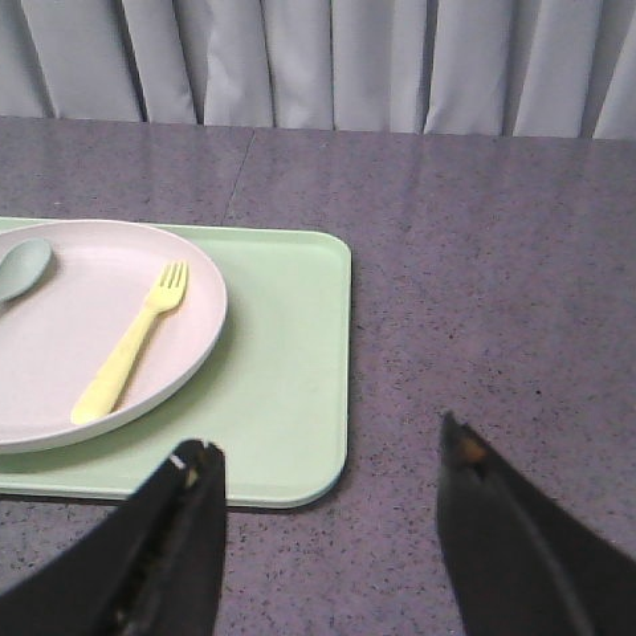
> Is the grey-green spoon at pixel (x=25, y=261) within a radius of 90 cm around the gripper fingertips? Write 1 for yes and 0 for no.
1
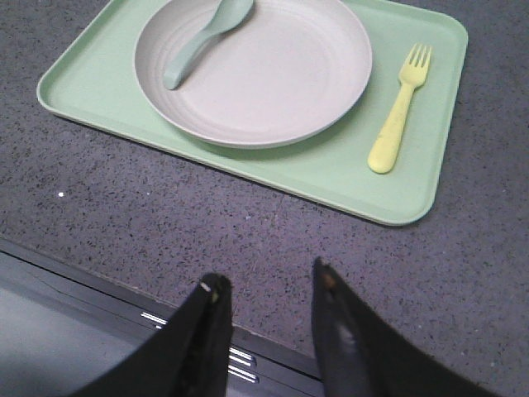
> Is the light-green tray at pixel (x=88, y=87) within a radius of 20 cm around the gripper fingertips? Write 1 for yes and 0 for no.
0
